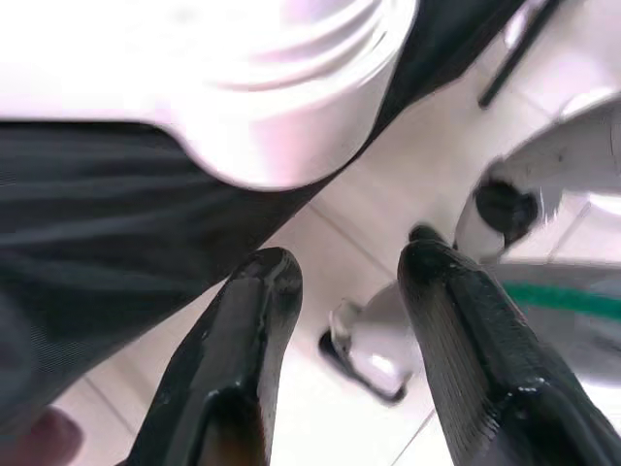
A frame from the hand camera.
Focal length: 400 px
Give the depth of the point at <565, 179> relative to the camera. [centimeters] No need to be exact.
41 cm

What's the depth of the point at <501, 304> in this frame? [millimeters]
68 mm

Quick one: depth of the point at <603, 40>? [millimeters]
872 mm

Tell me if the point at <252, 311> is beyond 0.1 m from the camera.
no

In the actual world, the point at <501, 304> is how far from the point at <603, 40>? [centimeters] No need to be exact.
109 cm

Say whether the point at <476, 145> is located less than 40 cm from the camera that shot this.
no

